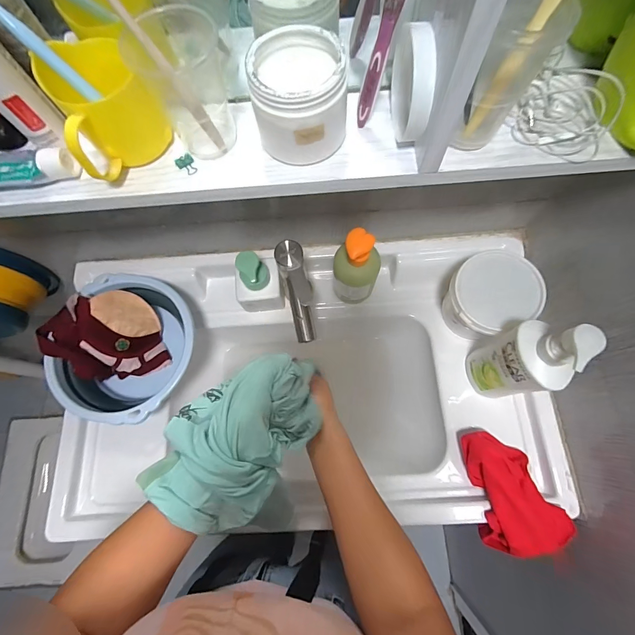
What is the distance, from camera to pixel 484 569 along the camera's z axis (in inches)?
37.67

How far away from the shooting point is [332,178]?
0.306m

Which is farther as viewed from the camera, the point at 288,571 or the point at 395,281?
the point at 395,281

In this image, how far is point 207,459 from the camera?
1.065ft

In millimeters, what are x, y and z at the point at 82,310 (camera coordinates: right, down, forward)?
(-352, -10, 517)

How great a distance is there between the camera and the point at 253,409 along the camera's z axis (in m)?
0.341

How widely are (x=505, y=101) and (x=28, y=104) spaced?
38.8 centimetres

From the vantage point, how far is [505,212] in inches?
23.42

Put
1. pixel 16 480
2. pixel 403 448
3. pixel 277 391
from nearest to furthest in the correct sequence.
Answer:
1. pixel 277 391
2. pixel 403 448
3. pixel 16 480

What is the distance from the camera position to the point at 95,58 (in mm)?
289

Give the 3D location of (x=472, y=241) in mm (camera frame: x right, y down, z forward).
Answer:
(273, -135, 609)

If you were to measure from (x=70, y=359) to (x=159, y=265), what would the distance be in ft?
0.709

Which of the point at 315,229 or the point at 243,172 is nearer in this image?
the point at 243,172

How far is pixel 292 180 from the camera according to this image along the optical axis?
1.008ft

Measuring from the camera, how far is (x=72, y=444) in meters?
0.566

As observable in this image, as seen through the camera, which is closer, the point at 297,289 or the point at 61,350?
the point at 297,289

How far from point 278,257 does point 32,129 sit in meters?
0.282

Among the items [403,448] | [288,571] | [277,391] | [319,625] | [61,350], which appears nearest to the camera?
[319,625]

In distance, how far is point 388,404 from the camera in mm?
698

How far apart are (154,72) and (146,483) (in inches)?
13.77

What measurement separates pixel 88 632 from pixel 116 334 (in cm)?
38.6

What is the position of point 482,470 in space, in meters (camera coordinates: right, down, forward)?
(0.240, 0.222, 0.500)

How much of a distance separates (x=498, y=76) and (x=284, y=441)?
0.391 metres
